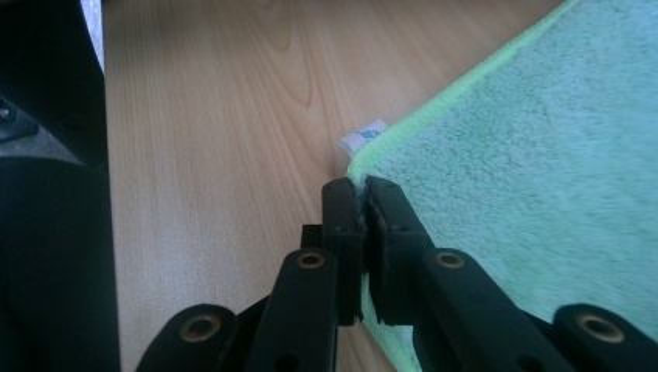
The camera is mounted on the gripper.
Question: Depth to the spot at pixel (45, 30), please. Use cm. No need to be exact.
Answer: Roughly 25 cm from the viewpoint.

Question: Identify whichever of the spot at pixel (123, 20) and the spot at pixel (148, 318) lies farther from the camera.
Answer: I think the spot at pixel (123, 20).

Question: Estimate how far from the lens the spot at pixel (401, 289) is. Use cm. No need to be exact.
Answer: I'd estimate 8 cm.

